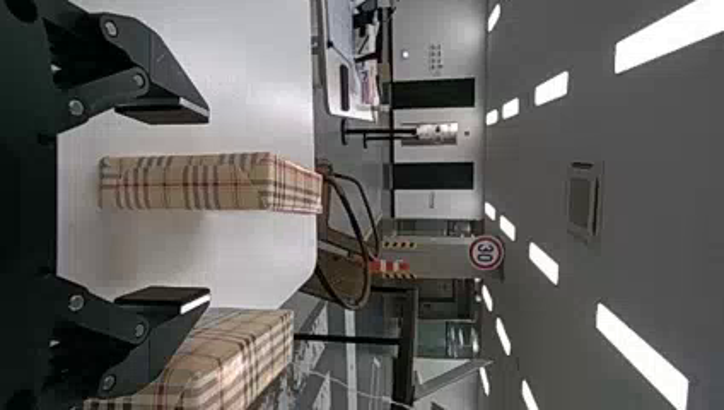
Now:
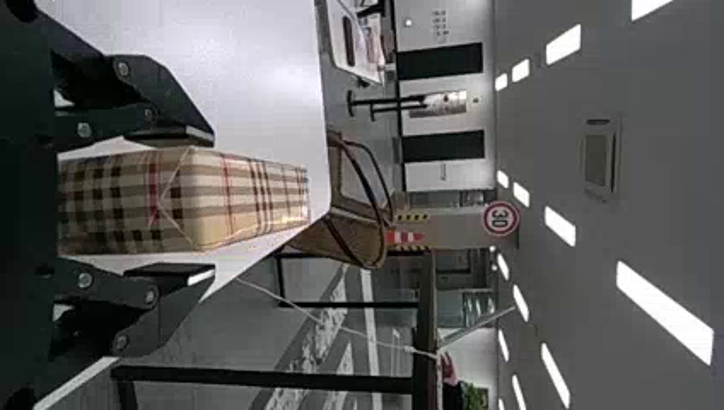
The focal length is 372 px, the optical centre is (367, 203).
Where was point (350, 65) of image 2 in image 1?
[345, 110]
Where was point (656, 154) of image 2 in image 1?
[636, 201]
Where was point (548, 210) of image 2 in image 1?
[533, 246]
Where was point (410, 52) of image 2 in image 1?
[406, 82]
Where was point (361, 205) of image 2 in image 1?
[347, 239]
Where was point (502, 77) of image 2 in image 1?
[493, 113]
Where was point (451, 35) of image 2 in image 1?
[445, 69]
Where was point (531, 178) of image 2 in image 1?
[518, 213]
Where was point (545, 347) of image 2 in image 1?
[526, 384]
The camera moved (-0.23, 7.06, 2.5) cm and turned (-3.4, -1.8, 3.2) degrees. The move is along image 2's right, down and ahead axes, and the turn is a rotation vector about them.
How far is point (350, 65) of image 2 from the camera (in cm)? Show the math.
Same point in image 1: (345, 110)
Lens distortion: small
Without the rotation = (345, 110) rotated by (3.4, 1.8, -3.2) degrees = (351, 87)
Disparity in y = 87 − 65 = 22 px
Pixels from centre = 87 − 203 = -116 px
Depth = (focal length × move down − pixels from centre × move ahead) / disparity = (372 × 7.06 − (-116) × 2.5) / 22 = (2626.32 − (-290)) / 22 = 2916.32 / 22 = 132.6 cm
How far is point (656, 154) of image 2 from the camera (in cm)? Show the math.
Same point in image 1: (636, 201)
Lens distortion: small
Without the rotation = (636, 201) rotated by (3.4, 1.8, -3.2) degrees = (654, 163)
Disparity in y = 163 − 154 = 9 px, too small to triangulate
Depth by eye ≈ 290.0 cm
